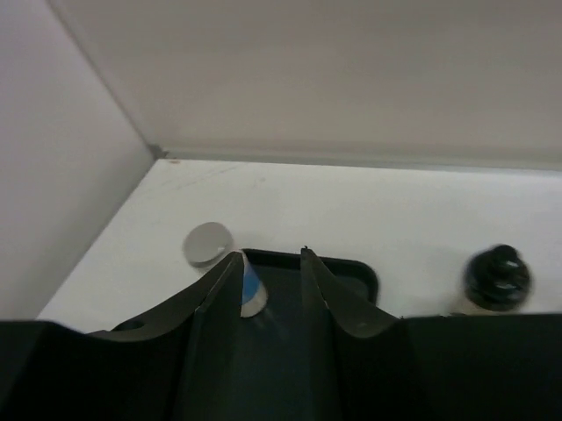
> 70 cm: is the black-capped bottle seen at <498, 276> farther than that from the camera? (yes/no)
no
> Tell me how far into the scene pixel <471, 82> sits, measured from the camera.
About 46.1 cm.
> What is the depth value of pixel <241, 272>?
Estimated at 13.2 cm.
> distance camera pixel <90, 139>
73.5 cm, roughly.
